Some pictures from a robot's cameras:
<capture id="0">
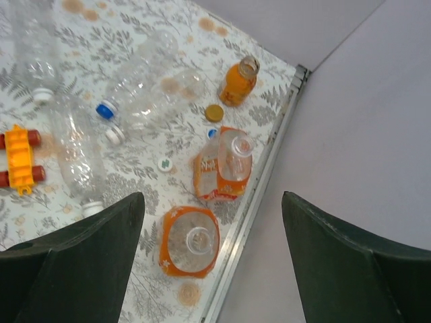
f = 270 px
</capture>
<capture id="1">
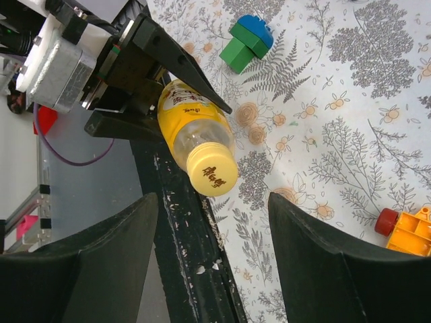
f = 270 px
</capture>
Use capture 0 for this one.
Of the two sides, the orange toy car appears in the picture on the left.
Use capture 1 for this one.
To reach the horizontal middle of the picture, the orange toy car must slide left.
